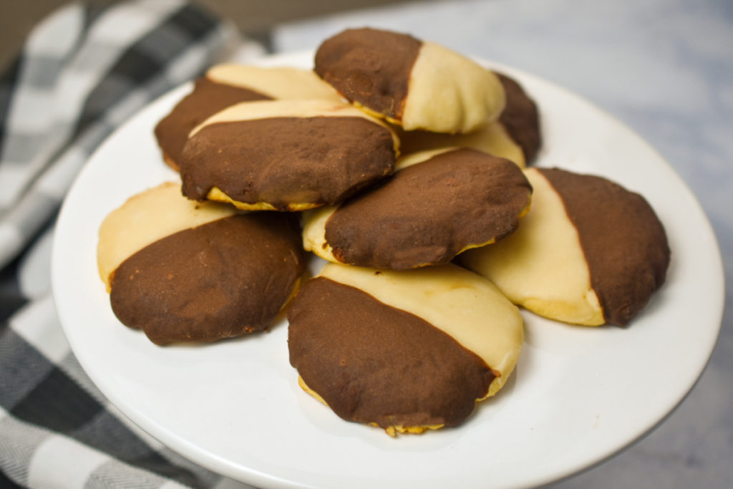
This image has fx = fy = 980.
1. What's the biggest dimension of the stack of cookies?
7.3 in
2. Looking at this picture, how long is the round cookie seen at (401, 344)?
2.8 in
